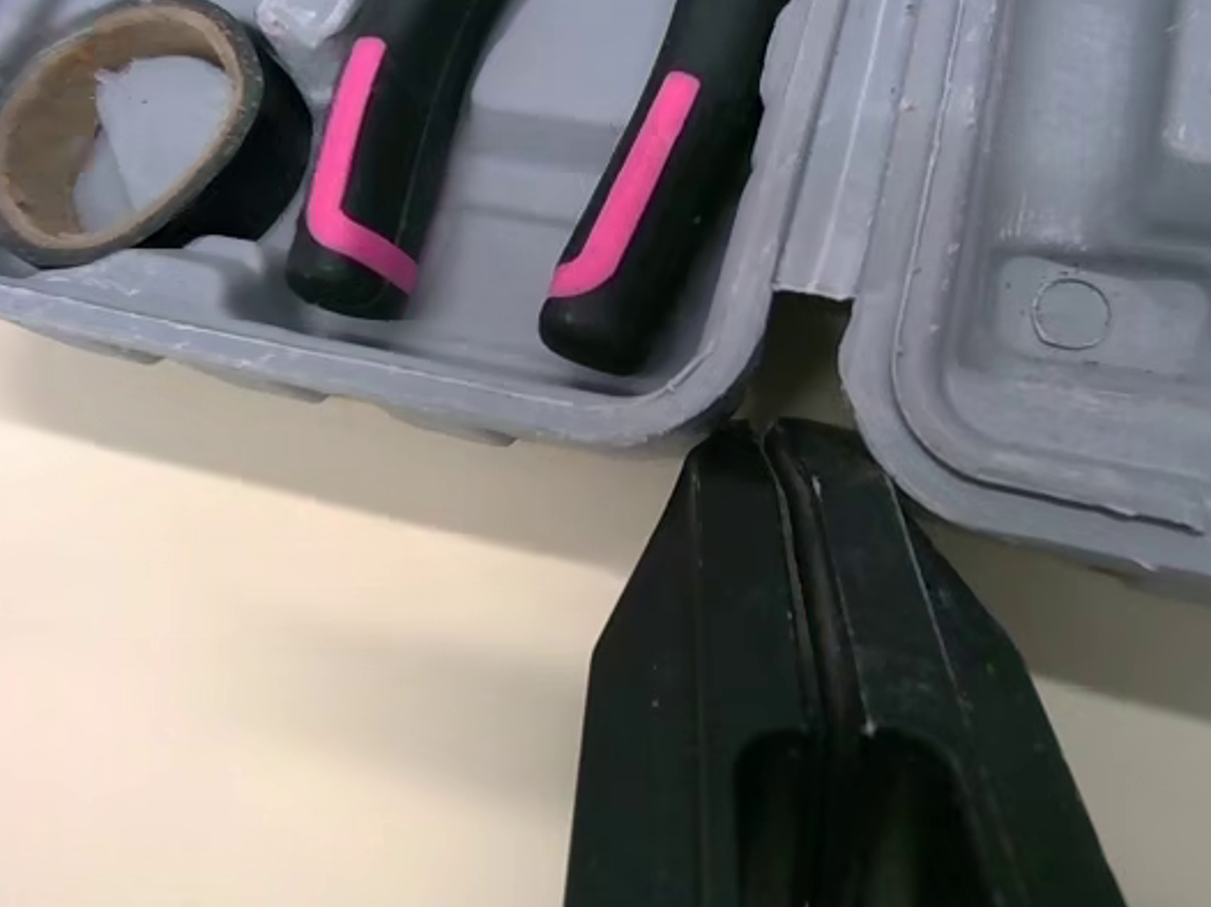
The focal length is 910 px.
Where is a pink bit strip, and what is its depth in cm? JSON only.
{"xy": [599, 258], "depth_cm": 9.3}
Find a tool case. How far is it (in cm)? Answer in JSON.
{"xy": [1090, 143], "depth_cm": 9.3}
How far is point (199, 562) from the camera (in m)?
0.110
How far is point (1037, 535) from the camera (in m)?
0.072
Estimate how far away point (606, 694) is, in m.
0.061
